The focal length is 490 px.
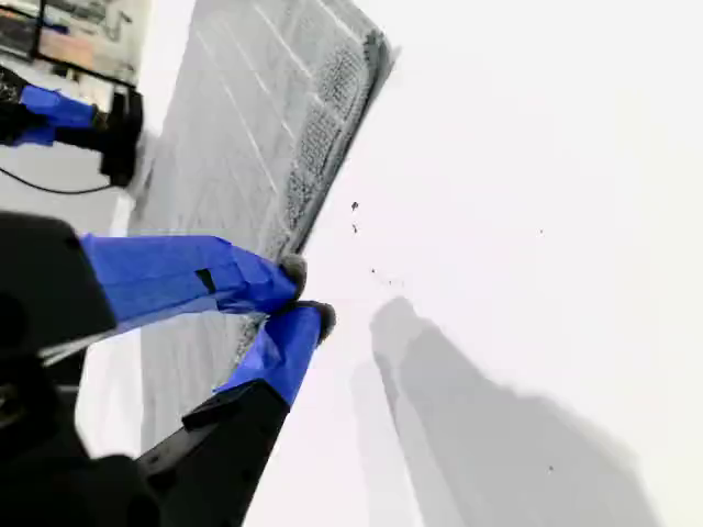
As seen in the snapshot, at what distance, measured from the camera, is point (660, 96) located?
10.3cm

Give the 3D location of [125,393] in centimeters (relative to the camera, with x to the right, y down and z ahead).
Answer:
(-22.8, 13.0, 49.4)

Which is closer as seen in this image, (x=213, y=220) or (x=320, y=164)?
(x=320, y=164)

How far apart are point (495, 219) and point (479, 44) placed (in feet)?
0.18

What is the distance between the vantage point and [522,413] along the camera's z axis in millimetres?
118

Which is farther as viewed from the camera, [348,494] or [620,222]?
[348,494]

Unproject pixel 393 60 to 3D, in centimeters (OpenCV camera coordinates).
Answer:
(1.4, -7.5, 18.4)

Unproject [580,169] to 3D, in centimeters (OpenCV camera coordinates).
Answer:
(5.2, -2.2, 11.5)

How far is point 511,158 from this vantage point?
5.20 inches

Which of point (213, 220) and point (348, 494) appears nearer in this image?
point (348, 494)

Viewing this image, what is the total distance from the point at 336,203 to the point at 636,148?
11.7cm

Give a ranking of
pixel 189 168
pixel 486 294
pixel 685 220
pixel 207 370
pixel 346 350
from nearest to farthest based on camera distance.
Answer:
pixel 685 220
pixel 486 294
pixel 346 350
pixel 207 370
pixel 189 168

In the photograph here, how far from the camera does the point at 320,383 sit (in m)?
0.19

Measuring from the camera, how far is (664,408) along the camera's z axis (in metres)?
0.09

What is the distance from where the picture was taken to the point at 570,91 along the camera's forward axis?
121 mm

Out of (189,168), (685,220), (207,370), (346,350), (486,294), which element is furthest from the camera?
(189,168)

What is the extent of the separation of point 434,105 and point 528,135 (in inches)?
1.64

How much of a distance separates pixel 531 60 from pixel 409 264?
0.07 meters

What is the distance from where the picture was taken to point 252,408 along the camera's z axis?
0.10m

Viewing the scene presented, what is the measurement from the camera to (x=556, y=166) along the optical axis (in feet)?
0.40

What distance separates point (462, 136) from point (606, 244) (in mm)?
57

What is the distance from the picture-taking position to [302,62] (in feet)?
0.78

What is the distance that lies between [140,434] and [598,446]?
40.6 centimetres
